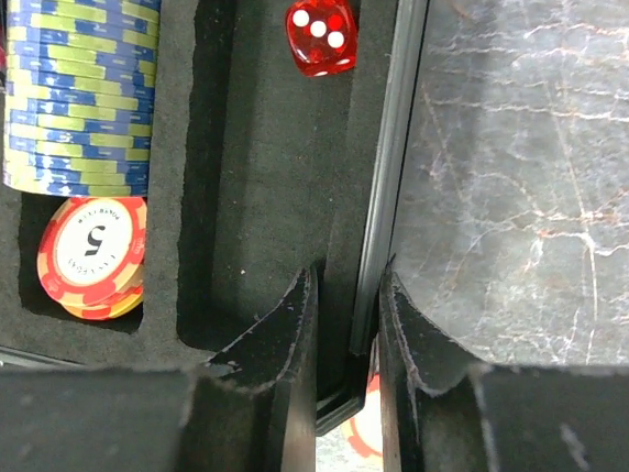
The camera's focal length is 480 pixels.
<question>How far does the spot at (28,108) lie from the point of view of this shot? (Unit: cm) Number only.</question>
<answer>11.8</answer>
<question>depth of the spot at (504,195)
(Unit: cm) Number only.</question>
<answer>16.2</answer>
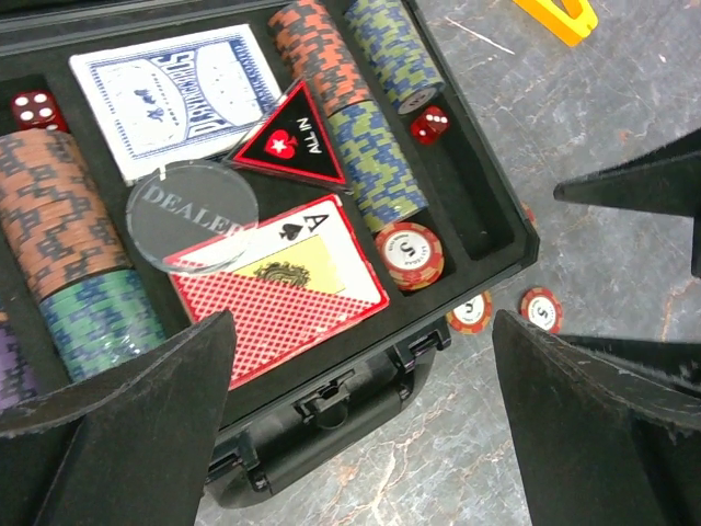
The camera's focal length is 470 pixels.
<question>How far does the spot at (652,224) lie from the point of view of this shot? (Unit: cm) Number only.</question>
<answer>42.3</answer>
<question>depth of the spot at (493,137)
(Unit: cm) Number only.</question>
<answer>37.8</answer>
